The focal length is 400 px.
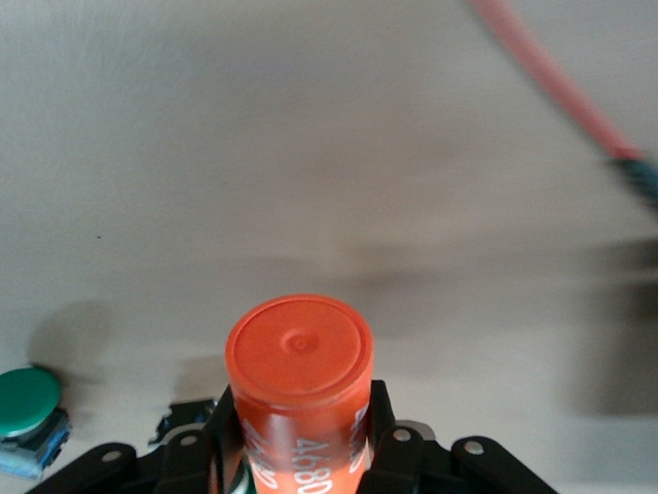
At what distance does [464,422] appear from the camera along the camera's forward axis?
22.7cm

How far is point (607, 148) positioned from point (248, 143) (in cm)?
12.7

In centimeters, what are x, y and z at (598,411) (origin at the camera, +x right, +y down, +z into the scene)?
(14.3, 8.6, 21.2)

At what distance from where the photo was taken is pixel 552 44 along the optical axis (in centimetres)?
12.1

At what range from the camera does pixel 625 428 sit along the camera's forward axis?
21.8 centimetres

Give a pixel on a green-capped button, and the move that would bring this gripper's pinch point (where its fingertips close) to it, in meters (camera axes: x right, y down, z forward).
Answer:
[26, 412], offset (-0.160, 0.027, 0.056)

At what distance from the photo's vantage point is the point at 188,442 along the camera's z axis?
11.3cm

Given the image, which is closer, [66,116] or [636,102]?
[636,102]

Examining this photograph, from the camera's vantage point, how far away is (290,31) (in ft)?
0.413

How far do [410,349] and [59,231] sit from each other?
0.174m

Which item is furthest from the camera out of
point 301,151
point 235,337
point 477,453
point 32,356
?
point 32,356

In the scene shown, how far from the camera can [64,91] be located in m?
0.143

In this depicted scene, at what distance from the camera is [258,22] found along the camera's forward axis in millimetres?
125

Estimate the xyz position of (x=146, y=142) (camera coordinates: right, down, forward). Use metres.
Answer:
(-0.071, -0.042, 0.152)

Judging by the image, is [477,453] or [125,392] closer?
[477,453]

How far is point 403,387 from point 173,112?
0.173 m

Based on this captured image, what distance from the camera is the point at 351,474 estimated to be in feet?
0.448

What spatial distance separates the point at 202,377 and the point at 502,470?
6.89 inches
